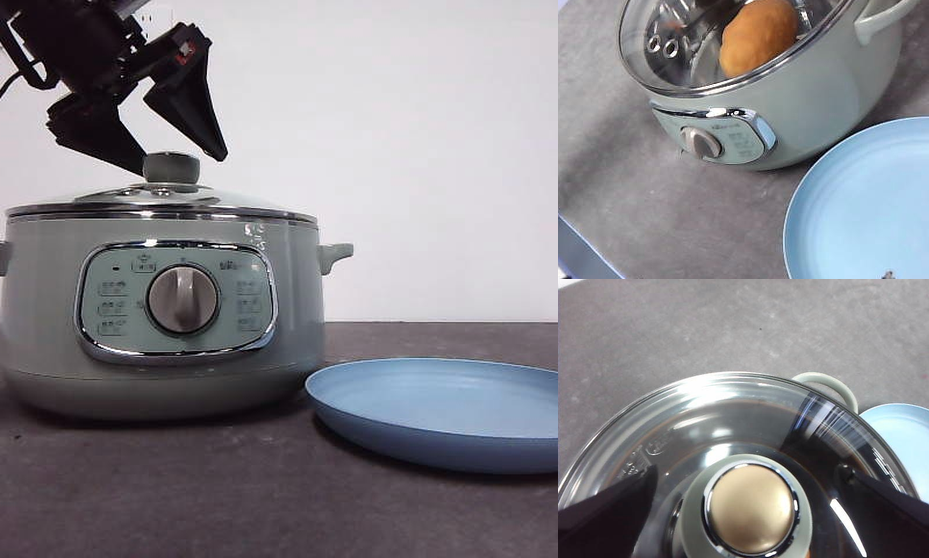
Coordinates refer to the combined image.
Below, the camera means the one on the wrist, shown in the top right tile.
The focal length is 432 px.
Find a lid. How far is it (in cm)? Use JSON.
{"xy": [701, 22], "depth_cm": 46.3}
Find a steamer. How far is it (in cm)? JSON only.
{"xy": [798, 90], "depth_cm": 33.4}
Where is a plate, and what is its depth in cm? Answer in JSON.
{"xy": [913, 230], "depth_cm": 35.2}
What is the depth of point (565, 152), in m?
0.61
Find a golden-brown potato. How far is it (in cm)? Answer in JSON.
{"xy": [757, 34], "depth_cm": 38.7}
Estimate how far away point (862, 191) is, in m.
0.39
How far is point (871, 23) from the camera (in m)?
0.32
